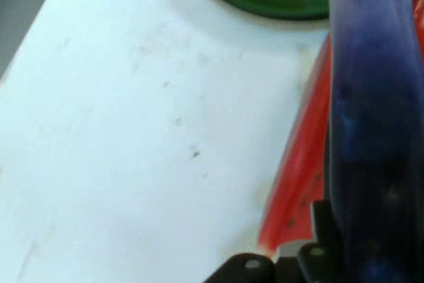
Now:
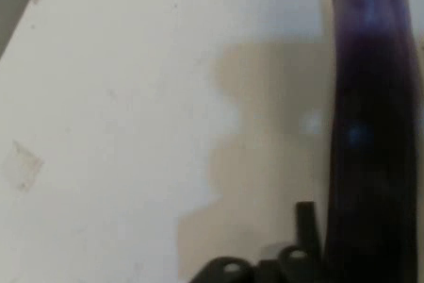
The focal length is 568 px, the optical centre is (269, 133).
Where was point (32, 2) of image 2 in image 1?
out of view
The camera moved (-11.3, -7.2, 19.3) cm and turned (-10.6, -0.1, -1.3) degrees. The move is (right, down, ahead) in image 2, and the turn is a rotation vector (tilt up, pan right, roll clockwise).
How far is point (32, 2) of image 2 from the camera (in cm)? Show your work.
Match in image 1: out of view, so can't triangulate
Depth by eye ≈ 27.8 cm
